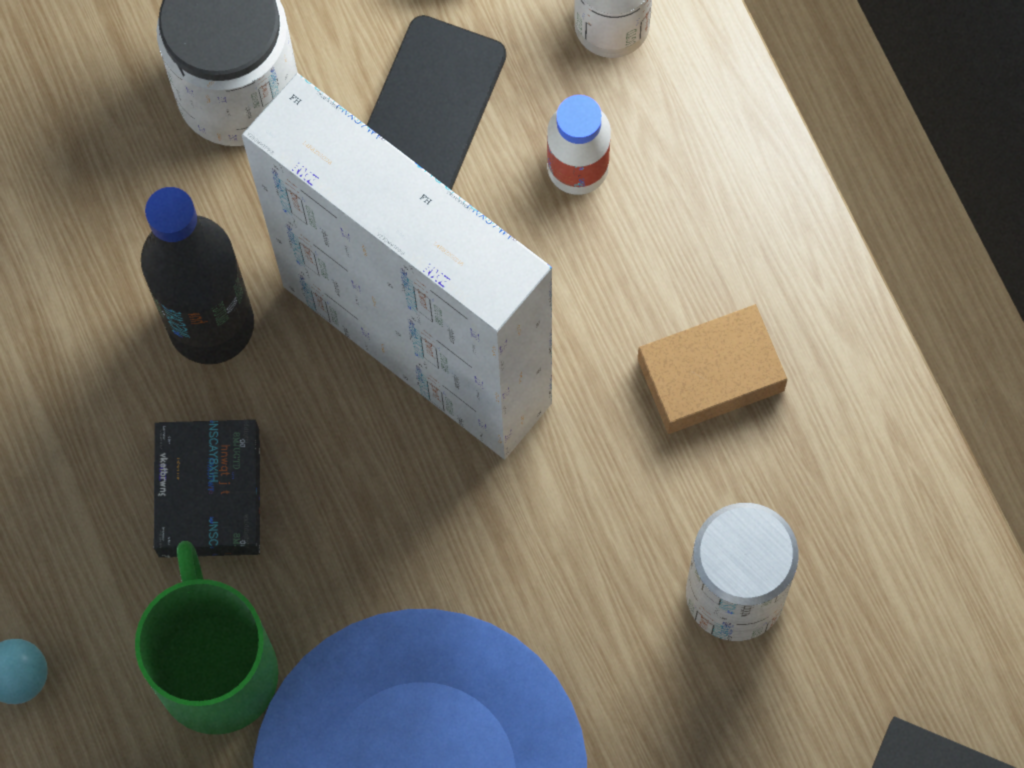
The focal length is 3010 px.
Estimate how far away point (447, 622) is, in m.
1.988
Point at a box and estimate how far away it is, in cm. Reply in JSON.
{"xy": [207, 487], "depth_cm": 200.3}
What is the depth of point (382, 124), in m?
2.096
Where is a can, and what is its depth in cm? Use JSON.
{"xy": [741, 571], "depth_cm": 188.7}
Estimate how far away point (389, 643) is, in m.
1.988
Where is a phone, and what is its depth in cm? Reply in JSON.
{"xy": [437, 94], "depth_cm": 210.1}
